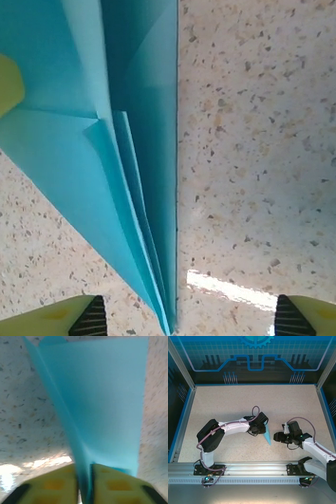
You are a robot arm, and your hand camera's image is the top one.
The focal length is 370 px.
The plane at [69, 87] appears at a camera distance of 14 centimetres.
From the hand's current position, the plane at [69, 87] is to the left.
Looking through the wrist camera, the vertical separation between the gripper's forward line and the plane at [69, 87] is 4 centimetres up.
